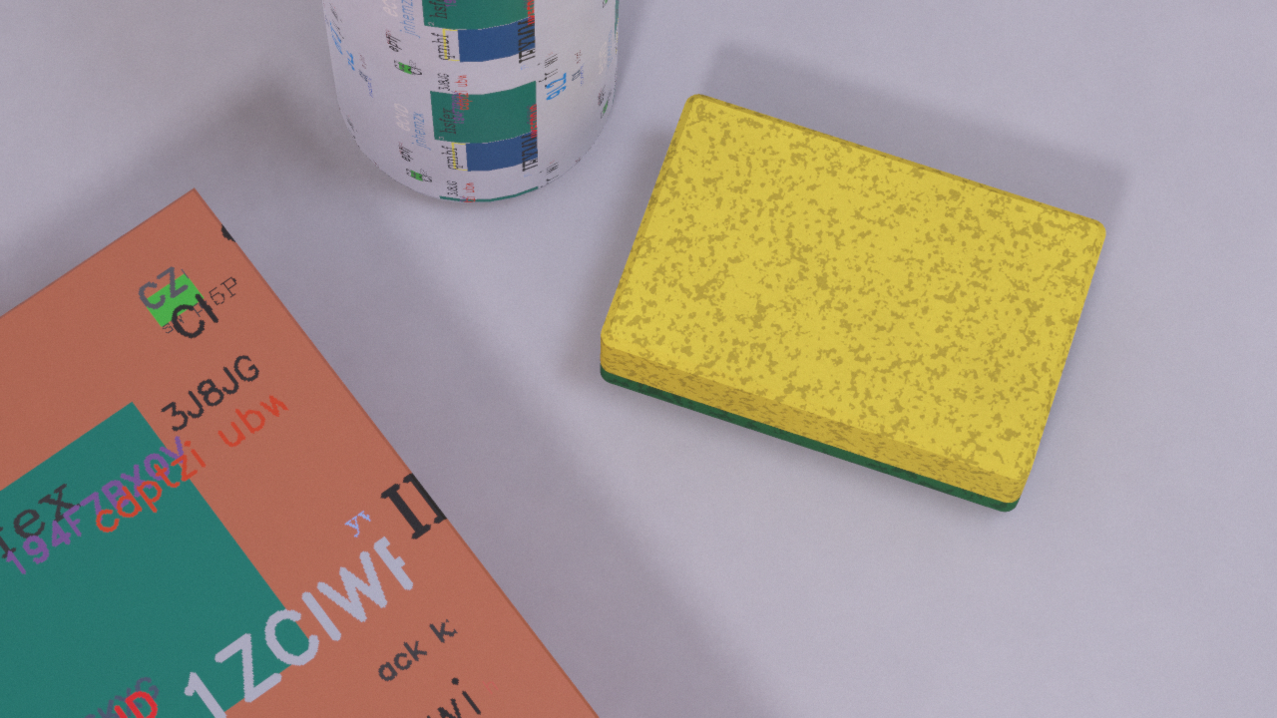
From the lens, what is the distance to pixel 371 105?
0.784 metres

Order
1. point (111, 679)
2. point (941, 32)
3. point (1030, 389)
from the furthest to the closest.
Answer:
point (941, 32) → point (1030, 389) → point (111, 679)

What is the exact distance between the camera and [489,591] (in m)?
0.732

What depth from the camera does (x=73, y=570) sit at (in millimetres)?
732

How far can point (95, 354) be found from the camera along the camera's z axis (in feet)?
2.454

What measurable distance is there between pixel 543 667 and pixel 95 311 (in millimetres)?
124

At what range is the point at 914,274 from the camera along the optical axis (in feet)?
2.585

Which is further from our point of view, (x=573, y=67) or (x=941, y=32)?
(x=941, y=32)

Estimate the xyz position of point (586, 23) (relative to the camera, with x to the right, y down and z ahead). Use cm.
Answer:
(-1.1, -7.2, 75.4)

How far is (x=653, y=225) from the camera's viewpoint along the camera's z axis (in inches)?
31.13

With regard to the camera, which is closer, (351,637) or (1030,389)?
(351,637)

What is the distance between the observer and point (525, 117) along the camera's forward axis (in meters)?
0.776

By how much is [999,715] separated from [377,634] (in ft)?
0.479

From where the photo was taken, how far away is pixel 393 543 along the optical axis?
0.735 metres

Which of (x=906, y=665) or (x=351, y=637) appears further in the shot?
(x=906, y=665)

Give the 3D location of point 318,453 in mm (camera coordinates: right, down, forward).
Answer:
(-67, 20, 741)

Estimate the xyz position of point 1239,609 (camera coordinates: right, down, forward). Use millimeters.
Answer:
(135, 56, 791)

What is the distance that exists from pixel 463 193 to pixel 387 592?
118mm

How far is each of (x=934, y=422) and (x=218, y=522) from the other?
0.159 m

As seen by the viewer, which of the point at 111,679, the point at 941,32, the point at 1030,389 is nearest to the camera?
the point at 111,679

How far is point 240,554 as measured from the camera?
2.407ft

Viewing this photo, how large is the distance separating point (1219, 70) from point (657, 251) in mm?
149

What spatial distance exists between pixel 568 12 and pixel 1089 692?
0.192m
